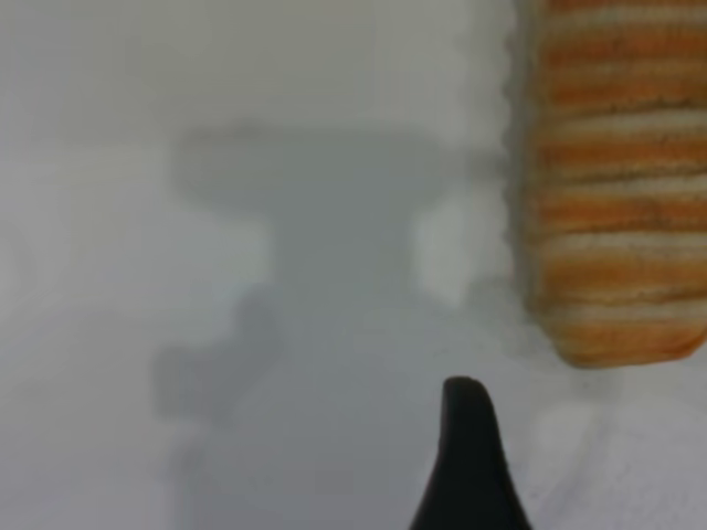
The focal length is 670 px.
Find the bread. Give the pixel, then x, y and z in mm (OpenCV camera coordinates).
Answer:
[613, 189], at (77, -26, 207)

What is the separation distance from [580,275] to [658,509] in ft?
0.343

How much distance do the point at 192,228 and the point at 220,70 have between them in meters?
0.055

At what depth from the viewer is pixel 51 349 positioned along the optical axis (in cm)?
23.4

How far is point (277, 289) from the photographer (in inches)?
9.38

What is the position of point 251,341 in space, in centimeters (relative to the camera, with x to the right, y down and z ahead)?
(-3.9, 2.4, 23.9)

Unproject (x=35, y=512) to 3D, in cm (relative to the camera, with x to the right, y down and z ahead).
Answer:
(-11.3, 8.4, 23.8)

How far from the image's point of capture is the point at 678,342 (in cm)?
21.2

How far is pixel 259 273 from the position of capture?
23.7 cm

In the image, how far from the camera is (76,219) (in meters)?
0.232

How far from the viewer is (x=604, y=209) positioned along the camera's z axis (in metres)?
0.208

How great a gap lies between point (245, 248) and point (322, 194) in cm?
3.3

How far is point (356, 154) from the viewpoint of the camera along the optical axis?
0.237 metres

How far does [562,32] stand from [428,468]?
6.07 inches

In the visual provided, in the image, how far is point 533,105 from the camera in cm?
21.9
